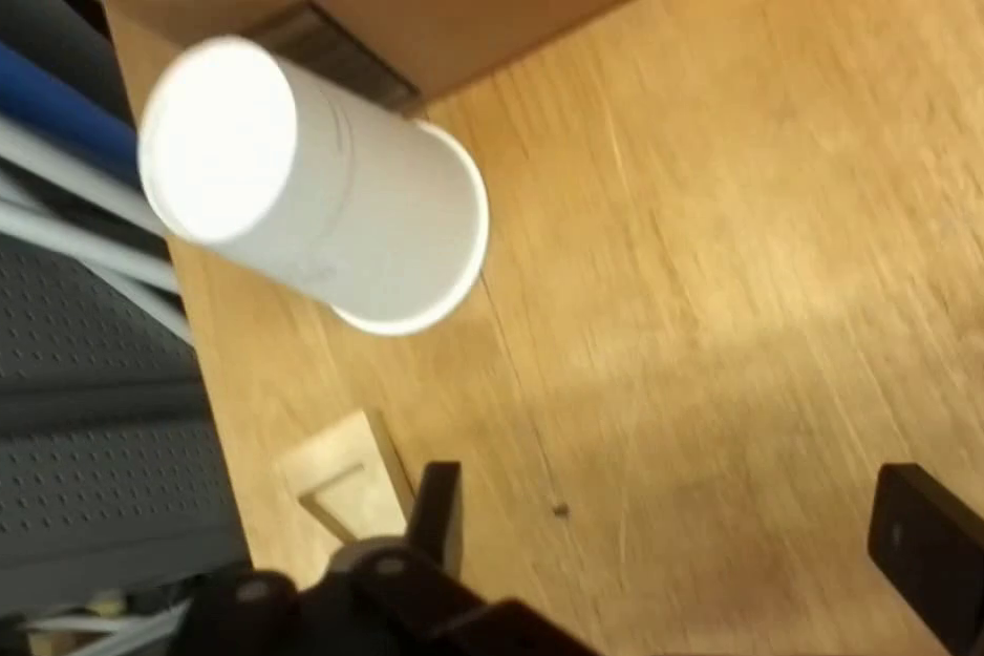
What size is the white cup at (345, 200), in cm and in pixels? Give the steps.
Real size ≈ 13.1 cm
Edges: (148, 103), (480, 268)
Size in the image = √((480 - 148)² + (268 - 103)²) = 371 px
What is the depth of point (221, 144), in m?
0.229
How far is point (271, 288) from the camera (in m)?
0.359
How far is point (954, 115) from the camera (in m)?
0.258
